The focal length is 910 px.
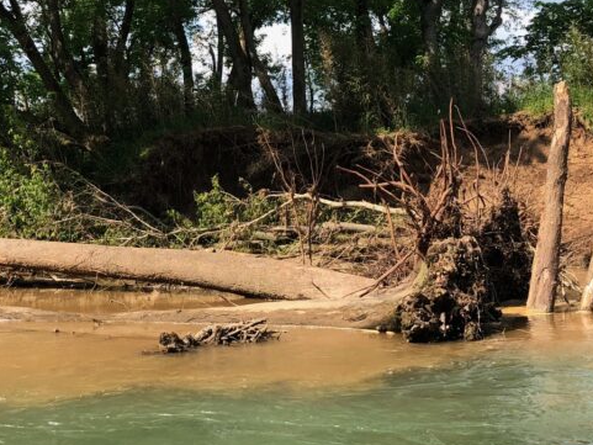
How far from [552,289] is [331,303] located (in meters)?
2.98

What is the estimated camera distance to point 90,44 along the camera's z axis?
2671 cm

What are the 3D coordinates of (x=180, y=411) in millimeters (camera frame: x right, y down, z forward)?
(-874, 1420, 6824)

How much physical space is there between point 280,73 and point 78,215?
11072mm

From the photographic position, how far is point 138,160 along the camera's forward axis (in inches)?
819

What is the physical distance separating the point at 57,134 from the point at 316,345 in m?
12.6

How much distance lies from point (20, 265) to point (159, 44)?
1875 centimetres

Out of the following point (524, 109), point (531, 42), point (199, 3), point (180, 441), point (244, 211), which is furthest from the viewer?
point (531, 42)

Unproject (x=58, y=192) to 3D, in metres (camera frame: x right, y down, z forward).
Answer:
(-4.35, -0.54, 16.37)

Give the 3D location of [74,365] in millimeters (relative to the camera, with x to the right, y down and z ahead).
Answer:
(-2133, 1379, 8617)

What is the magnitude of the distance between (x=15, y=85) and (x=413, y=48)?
1435 cm

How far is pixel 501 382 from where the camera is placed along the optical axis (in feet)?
26.0

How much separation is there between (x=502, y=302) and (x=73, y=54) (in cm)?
1788

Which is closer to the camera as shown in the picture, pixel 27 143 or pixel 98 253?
pixel 98 253

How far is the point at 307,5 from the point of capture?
27.4 m

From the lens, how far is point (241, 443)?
6.04 meters

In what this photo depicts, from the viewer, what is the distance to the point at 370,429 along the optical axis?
636cm

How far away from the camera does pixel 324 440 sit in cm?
608

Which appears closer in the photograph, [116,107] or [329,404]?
[329,404]

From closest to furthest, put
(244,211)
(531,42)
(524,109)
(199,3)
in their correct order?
(244,211)
(524,109)
(199,3)
(531,42)

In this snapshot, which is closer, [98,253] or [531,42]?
[98,253]

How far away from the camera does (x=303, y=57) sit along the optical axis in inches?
959

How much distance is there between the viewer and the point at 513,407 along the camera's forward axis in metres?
7.10
